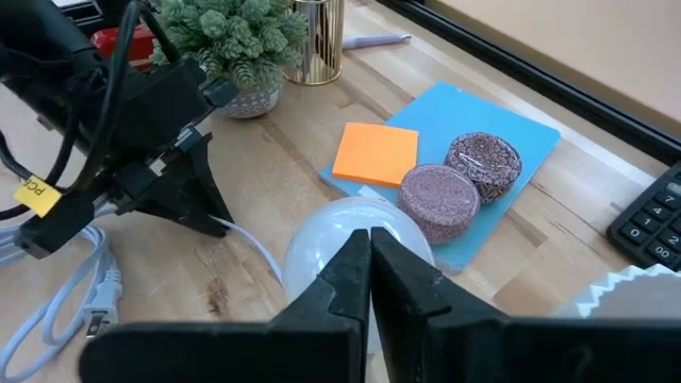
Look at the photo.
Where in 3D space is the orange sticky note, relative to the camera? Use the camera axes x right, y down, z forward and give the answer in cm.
(3.7, -4.3, 34.4)
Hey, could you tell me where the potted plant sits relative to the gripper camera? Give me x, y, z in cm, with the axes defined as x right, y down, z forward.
(-8.2, -13.2, 29.0)
